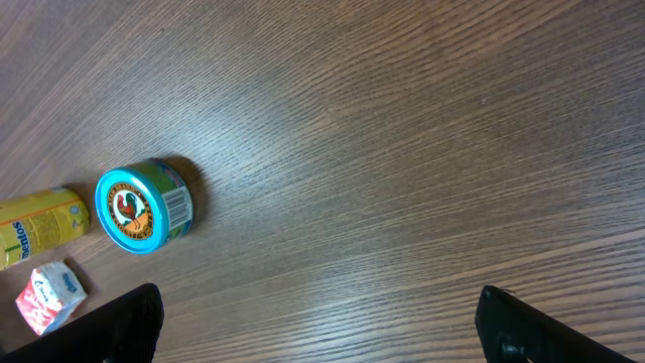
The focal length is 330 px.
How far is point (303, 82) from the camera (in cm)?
21.4
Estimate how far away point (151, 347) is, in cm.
9.0
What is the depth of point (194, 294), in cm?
30.5
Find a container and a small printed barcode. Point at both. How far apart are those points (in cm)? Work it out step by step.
Container: at (142, 196), depth ≈ 24.7 cm
Small printed barcode: at (175, 198), depth ≈ 25.5 cm
Difference across the image ≈ 2.2 cm
Depth difference = 25.5 - 24.7 = 0.8 cm
Total distance = sqrt(difference across the image^2 + depth difference^2) = sqrt(2.2^2 + 0.8^2) = 2.3 cm
